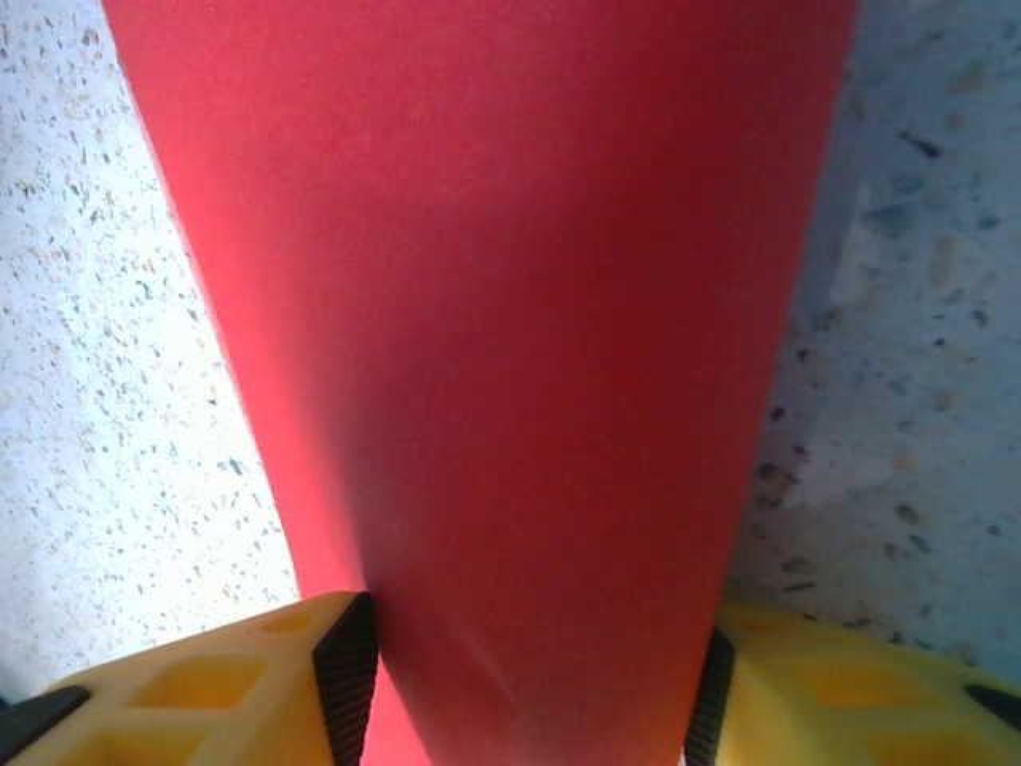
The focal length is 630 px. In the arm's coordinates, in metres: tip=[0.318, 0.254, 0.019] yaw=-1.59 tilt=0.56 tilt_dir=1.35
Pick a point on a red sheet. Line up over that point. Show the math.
Red sheet: at (495, 230)
Where the gripper would land: (522, 621)
Error right in the picture ~ -0.001 m
Error up in the picture ~ 0.057 m
Picture right, in the arm's axes = (cos(yaw), sin(yaw)) = (cos(-1.59), sin(-1.59)) = (-0.019, -1.000)
Picture up, in the arm's axes = (-sin(yaw), cos(yaw)) = (1.000, -0.019)
Move = error right * picture right + error up * picture up = -0.001 * (-0.019, -1.000) + 0.057 * (1.000, -0.019) = (0.057, 0.000) m
Goal = tip + move = (0.318, 0.254) + (0.057, 0.000) = (0.375, 0.254) m
Length of the move = sqrt(0.057**2 + 0.000**2) = 0.057 m
Already lined up (within 0.02 m)? 0.057 >= 0.02, so no
